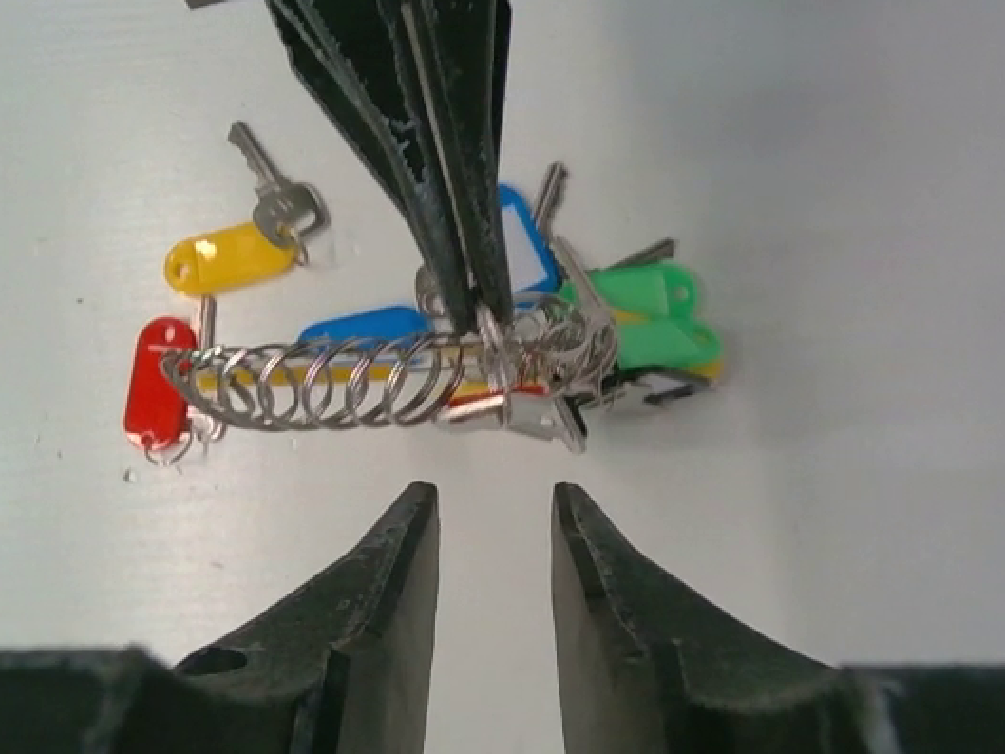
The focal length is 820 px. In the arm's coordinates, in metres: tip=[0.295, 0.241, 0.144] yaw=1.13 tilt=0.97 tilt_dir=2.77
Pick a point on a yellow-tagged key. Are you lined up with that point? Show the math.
Yellow-tagged key: pixel (230, 257)
Spot straight below the gripper: (533, 488)
Offset right in the picture ≈ -0.109 m
Offset up in the picture ≈ 0.083 m
Picture right, in the arm's axes = (cos(yaw), sin(yaw)) = (cos(1.13), sin(1.13)) = (0.427, 0.904)
Picture up, in the arm's axes = (-sin(yaw), cos(yaw)) = (-0.904, 0.427)
Move = offset right · picture right + offset up · picture up = -0.109 · (0.427, 0.904) + 0.083 · (-0.904, 0.427) = (-0.122, -0.063) m
New position = tip + move = (0.295, 0.241) + (-0.122, -0.063) = (0.173, 0.178) m
Distance to move = √((-0.122)² + (-0.063)²) = 0.137 m
Lined up (within 0.02 m)? 0.137 ≥ 0.02, so no
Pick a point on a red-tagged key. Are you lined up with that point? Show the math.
Red-tagged key: pixel (156, 409)
Spot straight below the gripper: (533, 488)
Offset right in the picture ≈ -0.135 m
Offset up in the picture ≈ 0.028 m
Picture right, in the arm's axes = (cos(yaw), sin(yaw)) = (cos(1.13), sin(1.13)) = (0.427, 0.904)
Picture up, in the arm's axes = (-sin(yaw), cos(yaw)) = (-0.904, 0.427)
Move = offset right · picture right + offset up · picture up = -0.135 · (0.427, 0.904) + 0.028 · (-0.904, 0.427) = (-0.083, -0.110) m
New position = tip + move = (0.295, 0.241) + (-0.083, -0.110) = (0.212, 0.131) m
Distance to move = √((-0.083)² + (-0.110)²) = 0.138 m
Lined up (within 0.02 m)? 0.138 ≥ 0.02, so no
